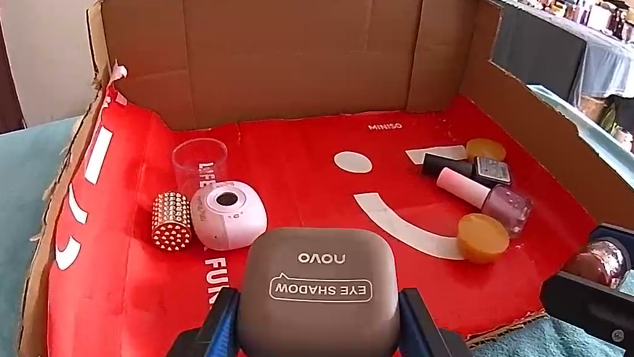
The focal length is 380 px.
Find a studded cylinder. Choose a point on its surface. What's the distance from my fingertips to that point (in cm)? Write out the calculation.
Where the fingertips would meet: at (316, 300), depth ≈ 13.1 cm
Studded cylinder: at (170, 222), depth ≈ 21.4 cm
Forward = object depth - fingertip depth = 21.4 - 13.1 = 8.3 cm
Right of the fingertips ≈ -8.7 cm
Down from the fingertips ≈ -2.2 cm
Straight-line distance = √(forward² + right² + down²) = √(8.3² + (-8.7)² + (-2.2)²) = 12.2 cm
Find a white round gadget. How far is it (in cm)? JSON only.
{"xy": [229, 216], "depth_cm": 22.1}
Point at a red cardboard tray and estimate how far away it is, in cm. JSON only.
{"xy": [123, 300], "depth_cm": 17.8}
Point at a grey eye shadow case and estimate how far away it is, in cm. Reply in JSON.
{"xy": [320, 300], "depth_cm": 10.5}
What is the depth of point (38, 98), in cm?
113.4
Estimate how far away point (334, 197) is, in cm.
27.6
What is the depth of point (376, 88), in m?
0.361
